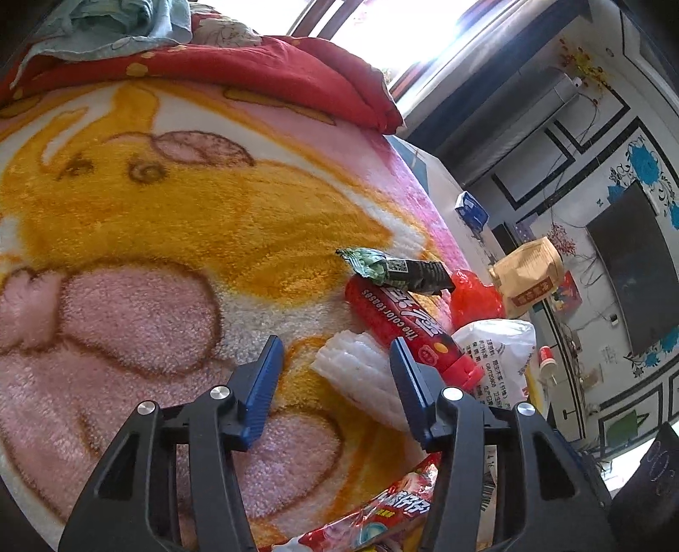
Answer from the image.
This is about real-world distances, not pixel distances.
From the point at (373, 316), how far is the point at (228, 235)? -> 9.3 centimeters
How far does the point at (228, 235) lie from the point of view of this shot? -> 13.6 centimeters
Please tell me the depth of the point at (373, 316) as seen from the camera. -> 14.1 centimeters
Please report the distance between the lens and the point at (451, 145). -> 178.7 centimeters
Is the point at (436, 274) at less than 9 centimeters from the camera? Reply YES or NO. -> NO
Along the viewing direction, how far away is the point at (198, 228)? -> 12.7 centimeters
